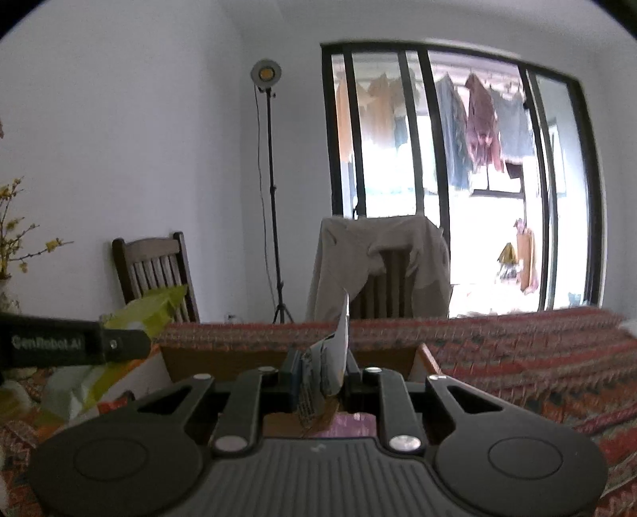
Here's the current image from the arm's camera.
sensor-to-spot at pixel (428, 225) distance - 1.04 meters.
sensor-to-spot at pixel (421, 60) distance - 1.60 meters.
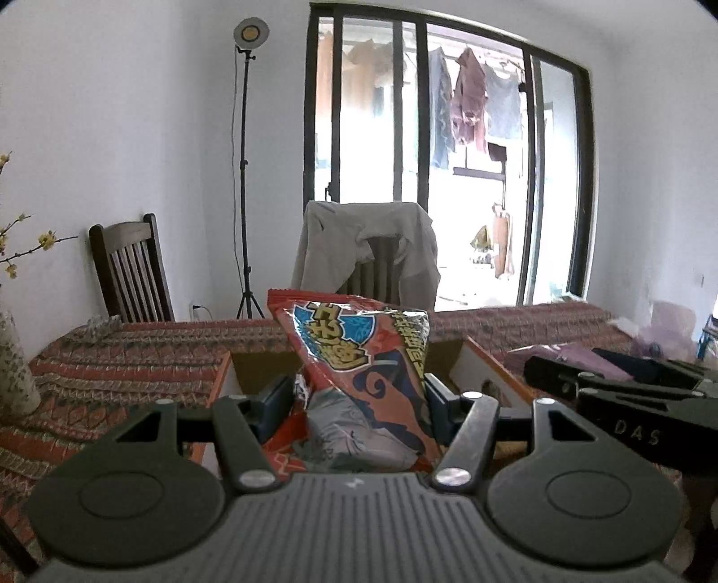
sensor-to-spot at pixel (108, 241) distance - 0.72 meters.
sensor-to-spot at pixel (378, 255) distance - 1.26 meters.
